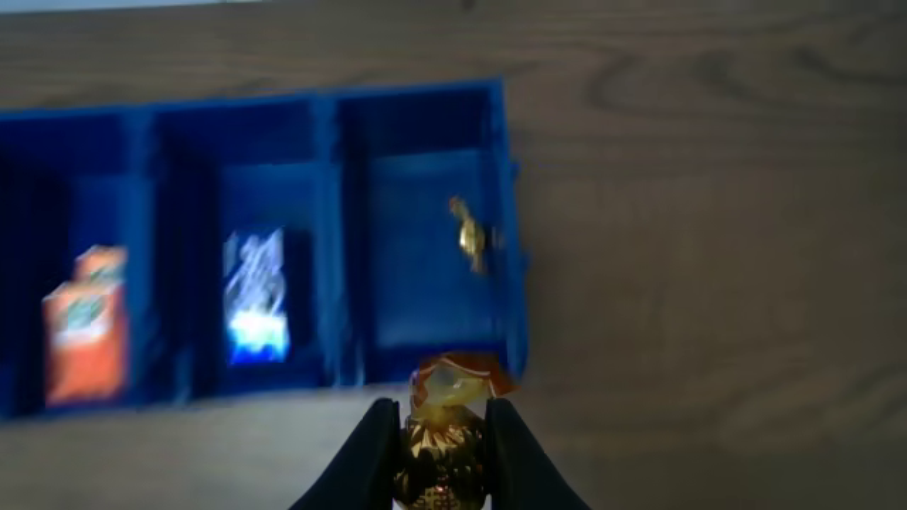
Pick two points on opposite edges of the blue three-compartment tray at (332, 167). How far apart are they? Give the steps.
Real size ~ 16.6 cm
Opposite edges: (246, 99), (265, 389)
Size in the image = sqrt((265 - 246)**2 + (389 - 99)**2) = 291 px
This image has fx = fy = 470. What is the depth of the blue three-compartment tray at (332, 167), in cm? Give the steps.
Depth = focal length * real size / size in the image = 470 * 16.6 / 291 = 26.8 cm
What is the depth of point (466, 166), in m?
0.330
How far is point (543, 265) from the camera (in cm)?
32.4
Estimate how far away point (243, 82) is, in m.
0.341
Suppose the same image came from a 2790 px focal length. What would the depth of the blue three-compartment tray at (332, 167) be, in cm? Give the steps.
Depth = focal length * real size / size in the image = 2790 * 16.6 / 291 = 159.2 cm
